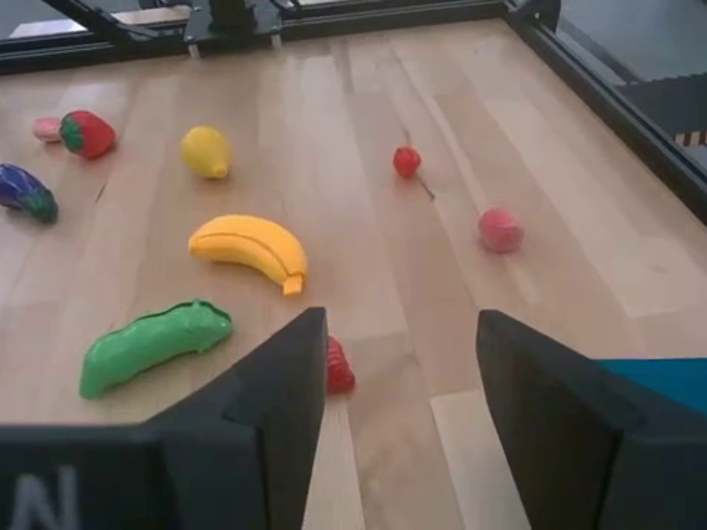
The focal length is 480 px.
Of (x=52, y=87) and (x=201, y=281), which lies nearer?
(x=201, y=281)

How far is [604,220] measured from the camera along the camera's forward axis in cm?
37.4

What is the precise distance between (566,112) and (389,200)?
0.229 m

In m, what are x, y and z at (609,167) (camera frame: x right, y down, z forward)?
(0.226, -0.087, 0.420)

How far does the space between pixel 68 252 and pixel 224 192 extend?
13.3cm

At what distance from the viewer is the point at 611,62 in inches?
92.38

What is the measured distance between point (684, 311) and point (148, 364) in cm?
34.4

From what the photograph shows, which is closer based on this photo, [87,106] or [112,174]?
[112,174]

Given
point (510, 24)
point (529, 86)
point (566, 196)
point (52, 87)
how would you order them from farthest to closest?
point (510, 24) → point (52, 87) → point (529, 86) → point (566, 196)

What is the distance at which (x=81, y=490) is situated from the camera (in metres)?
0.035

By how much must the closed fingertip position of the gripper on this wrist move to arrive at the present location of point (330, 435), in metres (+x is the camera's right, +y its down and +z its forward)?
(-0.023, 0.077, 0.157)

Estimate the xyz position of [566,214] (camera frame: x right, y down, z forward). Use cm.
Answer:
(17.0, -4.1, 38.1)

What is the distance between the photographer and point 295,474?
0.082 meters

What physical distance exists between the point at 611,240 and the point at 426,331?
0.167 meters

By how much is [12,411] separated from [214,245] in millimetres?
158

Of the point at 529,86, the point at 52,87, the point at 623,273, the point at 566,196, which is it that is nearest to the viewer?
the point at 623,273

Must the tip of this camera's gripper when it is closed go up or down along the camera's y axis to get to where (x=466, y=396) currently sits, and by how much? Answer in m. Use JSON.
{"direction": "down", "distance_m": 0.059}

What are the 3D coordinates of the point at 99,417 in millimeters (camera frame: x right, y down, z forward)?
(-149, 90, 279)

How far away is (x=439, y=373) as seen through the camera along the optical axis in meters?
0.289

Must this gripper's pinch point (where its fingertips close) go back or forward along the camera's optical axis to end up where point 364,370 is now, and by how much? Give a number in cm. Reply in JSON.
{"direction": "forward", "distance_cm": 18.4}

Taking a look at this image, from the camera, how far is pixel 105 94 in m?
0.562

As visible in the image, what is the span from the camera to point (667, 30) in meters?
2.562

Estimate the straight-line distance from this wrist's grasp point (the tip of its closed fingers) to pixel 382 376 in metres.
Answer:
0.187

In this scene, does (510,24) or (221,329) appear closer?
(221,329)

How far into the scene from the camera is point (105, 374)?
0.278 metres

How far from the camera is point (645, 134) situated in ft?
1.380

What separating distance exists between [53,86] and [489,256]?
0.571m
